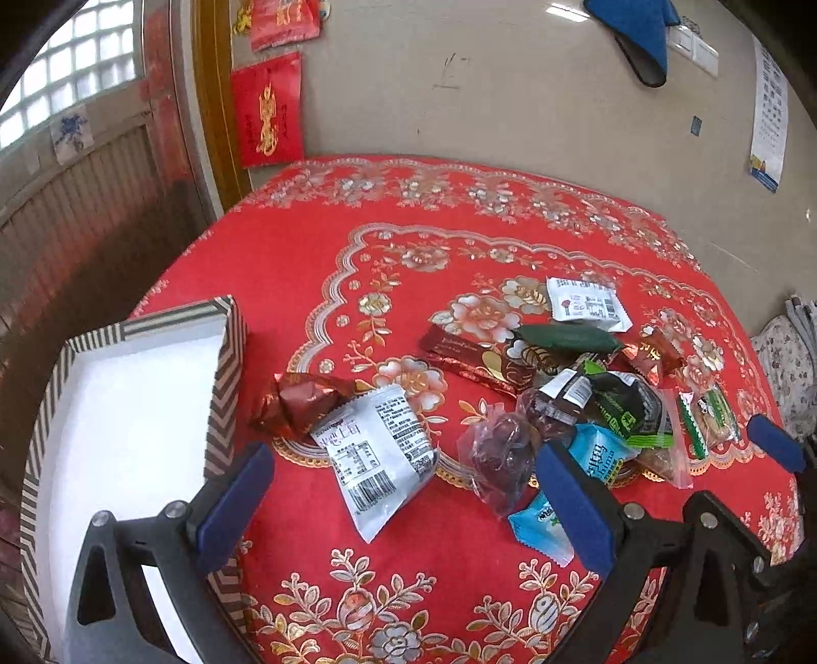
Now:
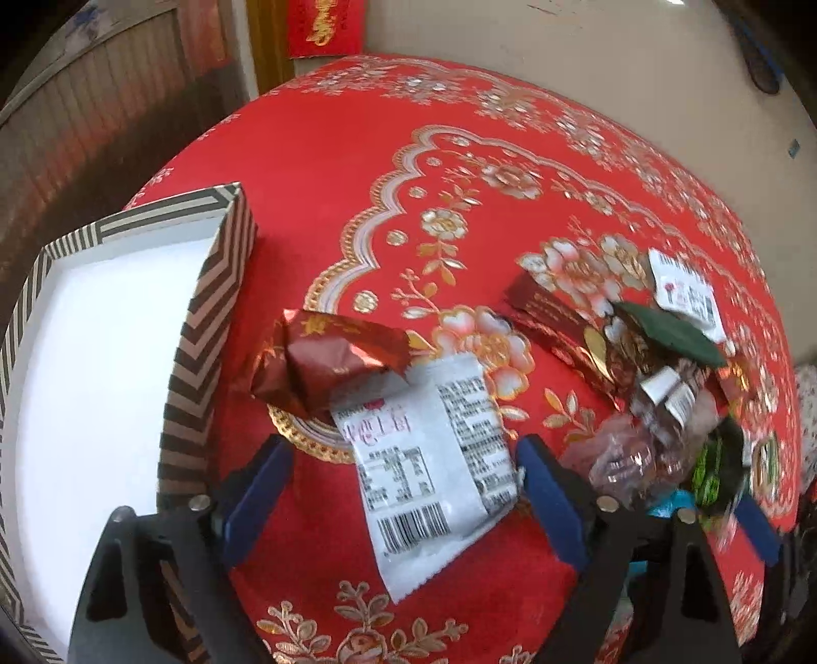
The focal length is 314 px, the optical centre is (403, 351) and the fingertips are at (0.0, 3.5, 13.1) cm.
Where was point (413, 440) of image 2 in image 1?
[362, 437]
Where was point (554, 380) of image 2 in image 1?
[466, 394]
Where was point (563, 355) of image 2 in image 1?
[469, 374]
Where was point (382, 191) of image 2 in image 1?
[330, 288]
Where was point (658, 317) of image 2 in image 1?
[553, 329]
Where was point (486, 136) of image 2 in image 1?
[405, 225]
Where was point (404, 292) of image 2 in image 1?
[351, 356]
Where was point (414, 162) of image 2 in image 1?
[350, 260]
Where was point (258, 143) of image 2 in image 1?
[233, 258]
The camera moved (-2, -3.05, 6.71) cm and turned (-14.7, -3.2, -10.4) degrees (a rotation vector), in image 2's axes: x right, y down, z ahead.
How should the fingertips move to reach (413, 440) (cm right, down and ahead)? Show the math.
Same point in image 1: (362, 437)
Lens distortion: small
Corrected for the turn = (362, 437) rotated by (14.7, 3.2, 10.4) degrees = (374, 348)
Shift in y = 348 - 440 = -92 px
Pixels from centre = 348 - 351 = -3 px
Depth = (focal length × move down - pixels from centre × move ahead) / shift = (314 × (-3.05) - (-3) × 6.71) / (-92) = (-957.7 - (-20.13)) / (-92) = -937.57 / (-92) = 10.2 cm
Right of the camera = (x - centre x) × depth / focal length = (413 - 403) × 10.2 / 314 = 0.3 cm
Down from the camera = (y - centre y) × depth / focal length = (440 - 351) × 10.2 / 314 = 2.9 cm
From the fingertips = (right, down, depth) - fingertips = (0.3, 2.9, 10.2) - (0.0, 3.5, 13.1) = (0.3, -0.6, -2.9) cm
Between the fingers? maybe
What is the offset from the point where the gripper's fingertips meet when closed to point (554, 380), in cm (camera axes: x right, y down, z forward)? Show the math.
Same point in image 1: (466, 394)
Lens distortion: too large to triangulate
Depth ≈ 13.7 cm
Right of the camera ≈ 7.2 cm
Down from the camera ≈ 1.4 cm
From the fingertips = (right, down, depth) - fingertips = (7.2, 1.4, 13.7) - (0.0, 3.5, 13.1) = (7.2, -2.1, 0.6) cm
Between the fingers? no
